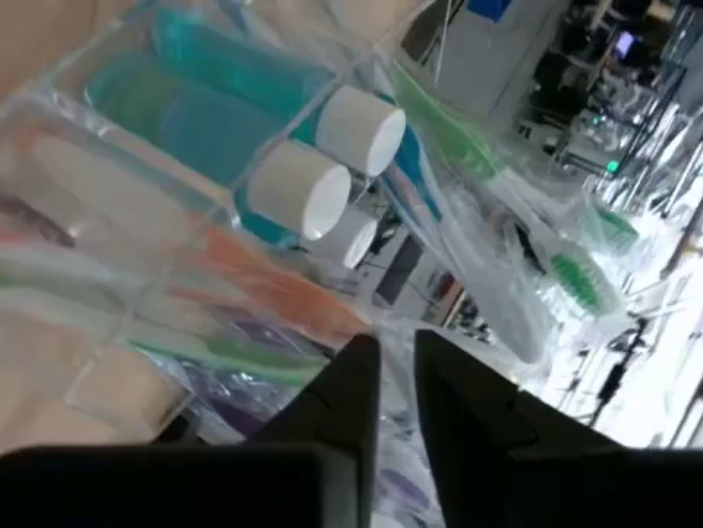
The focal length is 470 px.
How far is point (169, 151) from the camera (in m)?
0.132
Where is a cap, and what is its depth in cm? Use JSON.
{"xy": [362, 123], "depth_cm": 14.2}
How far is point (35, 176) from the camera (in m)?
0.132
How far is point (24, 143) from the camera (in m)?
0.137
